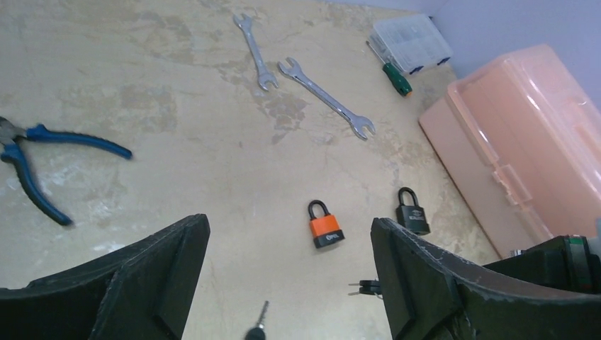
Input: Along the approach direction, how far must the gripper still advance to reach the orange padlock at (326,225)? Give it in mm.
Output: 166
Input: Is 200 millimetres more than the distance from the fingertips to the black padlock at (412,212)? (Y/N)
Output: N.
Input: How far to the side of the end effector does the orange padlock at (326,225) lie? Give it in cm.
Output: right by 4.0
